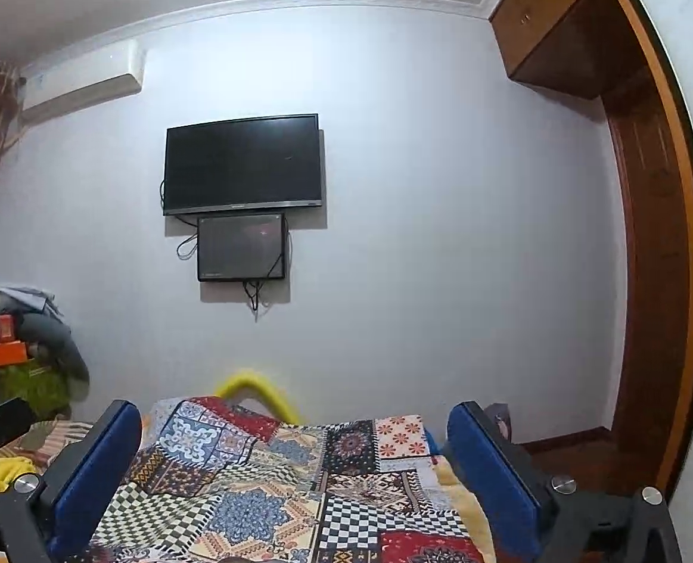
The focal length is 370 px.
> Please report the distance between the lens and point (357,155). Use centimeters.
161.4 centimeters
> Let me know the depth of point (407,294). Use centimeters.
163.3 centimeters
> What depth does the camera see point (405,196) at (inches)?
64.1 inches
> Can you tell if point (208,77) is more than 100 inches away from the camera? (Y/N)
N
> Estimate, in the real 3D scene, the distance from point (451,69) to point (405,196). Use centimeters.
77.9 centimeters
